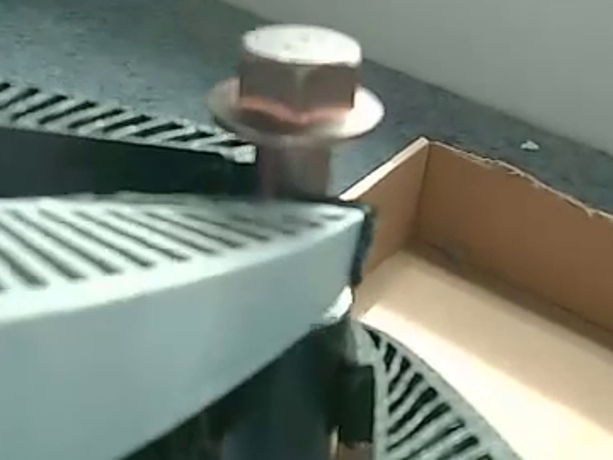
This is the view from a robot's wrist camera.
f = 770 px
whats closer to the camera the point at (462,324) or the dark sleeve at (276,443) the dark sleeve at (276,443)
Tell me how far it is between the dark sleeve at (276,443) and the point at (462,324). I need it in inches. approx. 8.0 inches
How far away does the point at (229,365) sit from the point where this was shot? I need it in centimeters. approx. 8.0 centimeters
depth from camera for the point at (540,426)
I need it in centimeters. approx. 27.0 centimeters
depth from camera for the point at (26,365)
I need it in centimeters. approx. 6.0 centimeters
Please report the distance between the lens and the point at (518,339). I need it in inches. approx. 12.0 inches
